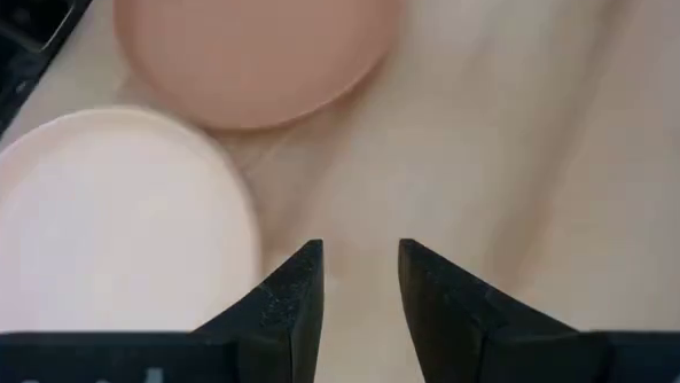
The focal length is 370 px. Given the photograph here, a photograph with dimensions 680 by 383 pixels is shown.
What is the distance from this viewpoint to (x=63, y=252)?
22.9 centimetres

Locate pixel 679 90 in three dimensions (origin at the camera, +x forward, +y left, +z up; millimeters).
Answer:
(233, -210, 63)

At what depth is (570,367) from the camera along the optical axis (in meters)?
0.043

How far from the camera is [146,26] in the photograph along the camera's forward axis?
25.1 centimetres

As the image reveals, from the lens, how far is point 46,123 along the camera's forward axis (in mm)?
238

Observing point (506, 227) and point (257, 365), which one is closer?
point (257, 365)

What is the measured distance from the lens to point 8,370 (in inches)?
1.37

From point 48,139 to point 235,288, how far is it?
6.36 inches

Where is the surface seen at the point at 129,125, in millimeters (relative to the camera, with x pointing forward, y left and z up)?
(239, 139, 43)

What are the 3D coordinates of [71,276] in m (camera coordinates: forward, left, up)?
(0.226, 0.167, -0.053)

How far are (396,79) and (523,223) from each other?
0.117 metres

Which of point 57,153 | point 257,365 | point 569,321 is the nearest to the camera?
point 257,365

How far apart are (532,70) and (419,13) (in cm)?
8.2

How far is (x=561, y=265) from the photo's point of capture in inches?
8.55

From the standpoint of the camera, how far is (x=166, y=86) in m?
0.244

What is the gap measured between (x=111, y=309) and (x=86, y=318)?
0.054 ft

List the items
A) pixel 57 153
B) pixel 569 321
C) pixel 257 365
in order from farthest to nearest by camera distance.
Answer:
pixel 57 153
pixel 569 321
pixel 257 365

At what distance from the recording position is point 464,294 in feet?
0.239

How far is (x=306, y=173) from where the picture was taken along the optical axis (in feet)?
0.761

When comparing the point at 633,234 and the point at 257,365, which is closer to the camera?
the point at 257,365

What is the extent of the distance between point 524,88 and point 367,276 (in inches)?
6.05

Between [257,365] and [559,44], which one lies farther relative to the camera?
[559,44]

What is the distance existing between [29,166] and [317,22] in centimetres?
21.4
